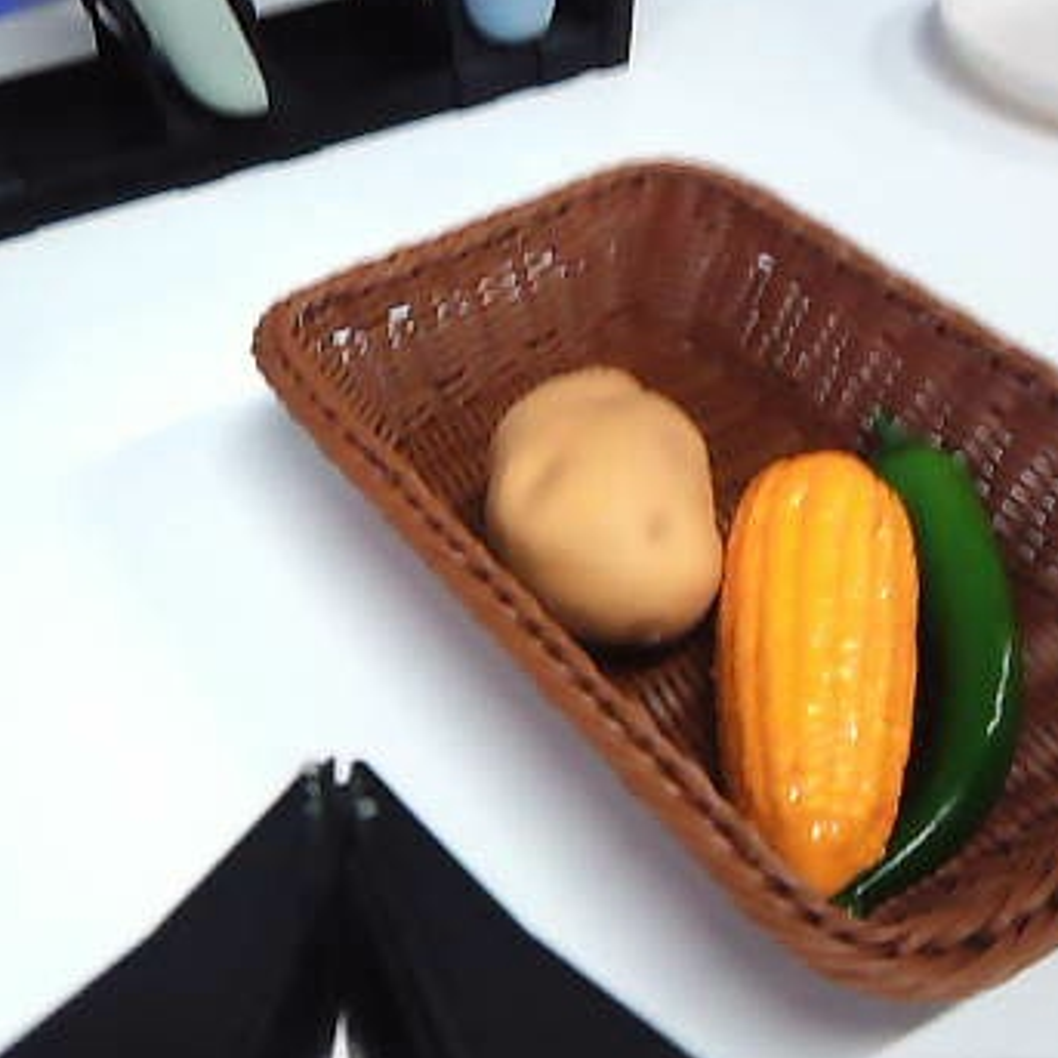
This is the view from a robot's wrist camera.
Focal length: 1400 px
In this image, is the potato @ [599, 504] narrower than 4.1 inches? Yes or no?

yes

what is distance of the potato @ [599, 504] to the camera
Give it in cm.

~38.0 centimeters

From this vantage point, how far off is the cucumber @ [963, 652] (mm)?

~379 millimeters

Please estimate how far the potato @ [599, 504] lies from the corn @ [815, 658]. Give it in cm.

~6.8 centimeters

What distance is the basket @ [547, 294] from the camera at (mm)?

~510 millimeters

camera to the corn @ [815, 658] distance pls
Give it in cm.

~35.6 centimeters

